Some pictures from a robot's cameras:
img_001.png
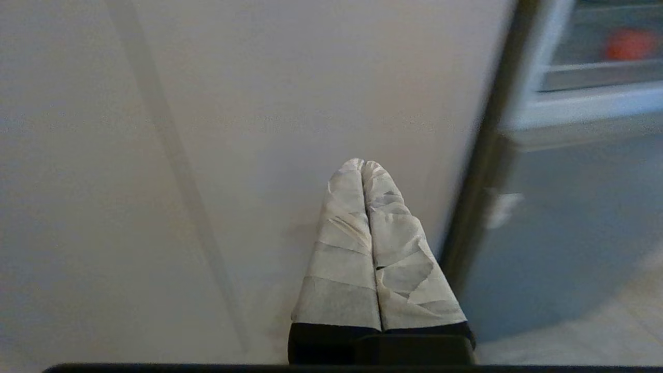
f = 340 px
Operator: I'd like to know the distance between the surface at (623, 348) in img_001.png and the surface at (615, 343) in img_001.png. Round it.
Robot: 2 centimeters.
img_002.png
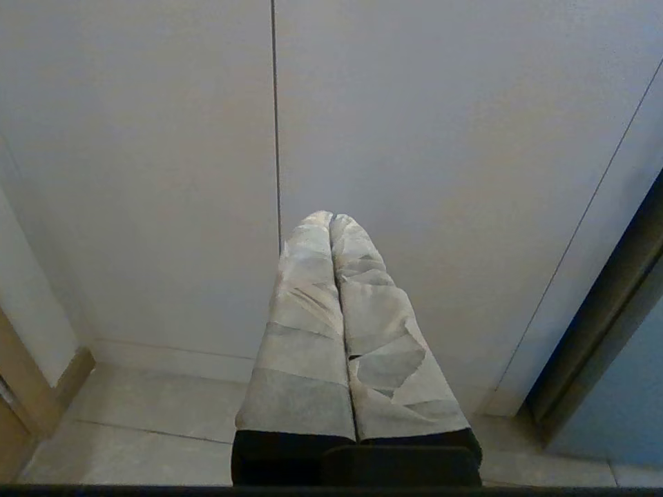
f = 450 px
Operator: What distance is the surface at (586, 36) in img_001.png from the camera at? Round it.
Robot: 45 centimeters.
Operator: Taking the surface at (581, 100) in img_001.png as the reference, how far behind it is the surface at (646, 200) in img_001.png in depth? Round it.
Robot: 13 centimeters.
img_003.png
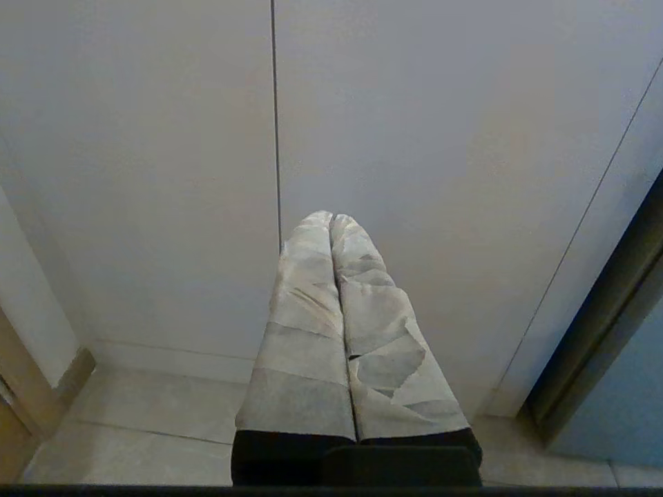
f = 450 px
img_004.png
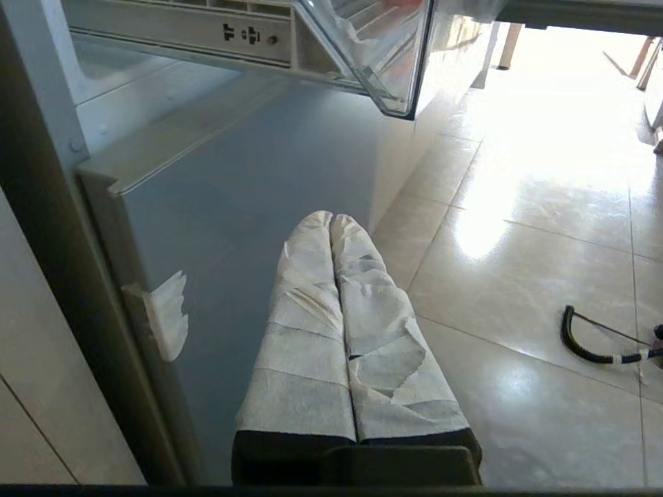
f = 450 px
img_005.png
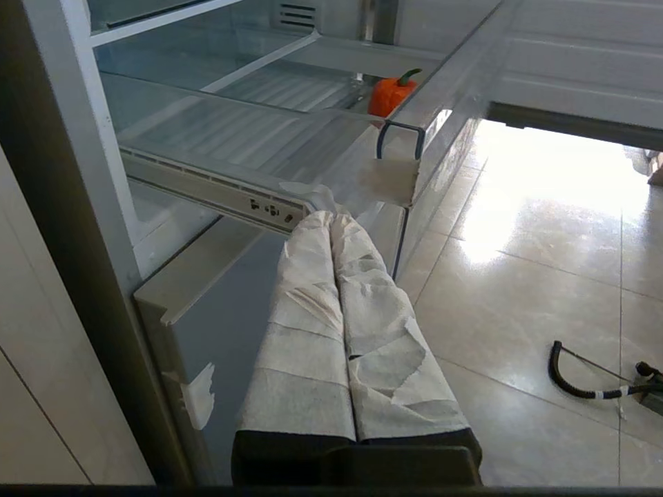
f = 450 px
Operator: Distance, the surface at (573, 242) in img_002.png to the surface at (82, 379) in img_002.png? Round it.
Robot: 116 centimeters.
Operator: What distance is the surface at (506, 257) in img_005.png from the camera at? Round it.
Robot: 151 centimeters.
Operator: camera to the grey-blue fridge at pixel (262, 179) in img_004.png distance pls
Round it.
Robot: 50 centimeters.
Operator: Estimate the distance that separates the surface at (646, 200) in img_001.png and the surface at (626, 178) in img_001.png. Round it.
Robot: 11 centimeters.
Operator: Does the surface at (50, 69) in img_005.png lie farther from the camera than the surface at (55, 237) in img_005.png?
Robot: No.
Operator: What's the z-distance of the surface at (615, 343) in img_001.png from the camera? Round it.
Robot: 101 centimeters.
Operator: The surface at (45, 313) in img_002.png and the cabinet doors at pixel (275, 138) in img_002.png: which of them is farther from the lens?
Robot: The surface at (45, 313) in img_002.png.
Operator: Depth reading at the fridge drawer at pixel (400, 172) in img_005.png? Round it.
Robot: 30 centimeters.
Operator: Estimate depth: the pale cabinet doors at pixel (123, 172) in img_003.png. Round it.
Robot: 78 centimeters.
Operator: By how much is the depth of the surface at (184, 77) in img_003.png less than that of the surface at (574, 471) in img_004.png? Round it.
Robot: 27 centimeters.
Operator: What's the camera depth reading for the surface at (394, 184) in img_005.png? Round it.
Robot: 31 centimeters.
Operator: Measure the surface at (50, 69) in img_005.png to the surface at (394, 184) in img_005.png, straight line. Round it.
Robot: 24 centimeters.
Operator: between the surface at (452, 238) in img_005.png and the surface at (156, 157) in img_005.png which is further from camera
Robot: The surface at (452, 238) in img_005.png.
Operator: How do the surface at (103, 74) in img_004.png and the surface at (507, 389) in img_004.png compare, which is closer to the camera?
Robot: The surface at (103, 74) in img_004.png.
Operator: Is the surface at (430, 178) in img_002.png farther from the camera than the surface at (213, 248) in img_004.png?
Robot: Yes.
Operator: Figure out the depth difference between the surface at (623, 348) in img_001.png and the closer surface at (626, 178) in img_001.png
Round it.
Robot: 42 centimeters.
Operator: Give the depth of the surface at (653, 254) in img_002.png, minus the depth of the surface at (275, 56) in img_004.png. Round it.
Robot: 50 centimeters.
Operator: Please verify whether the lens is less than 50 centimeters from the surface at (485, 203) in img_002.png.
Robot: No.
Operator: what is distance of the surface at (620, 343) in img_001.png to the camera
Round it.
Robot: 101 centimeters.
